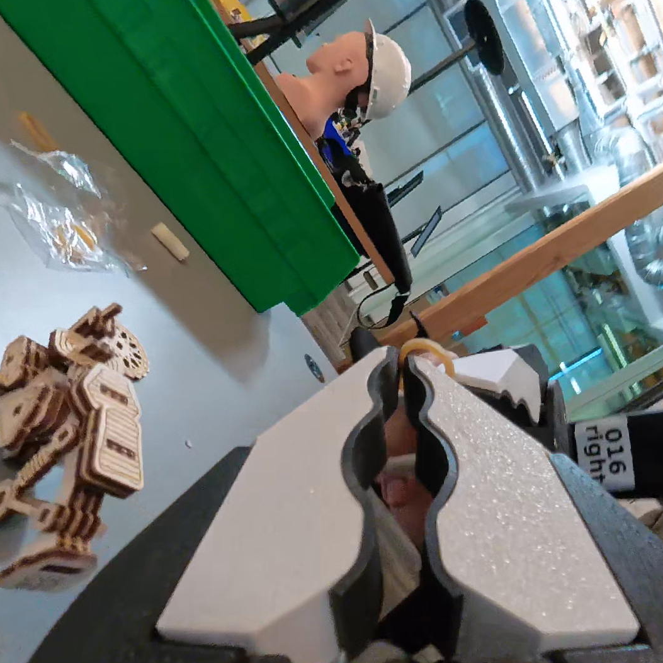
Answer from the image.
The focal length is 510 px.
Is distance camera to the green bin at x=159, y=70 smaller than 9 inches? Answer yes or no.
no

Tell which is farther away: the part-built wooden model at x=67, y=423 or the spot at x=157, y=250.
the spot at x=157, y=250

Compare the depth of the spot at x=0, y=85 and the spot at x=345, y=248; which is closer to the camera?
the spot at x=0, y=85

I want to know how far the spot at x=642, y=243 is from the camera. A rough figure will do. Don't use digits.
one hundred forty-two inches

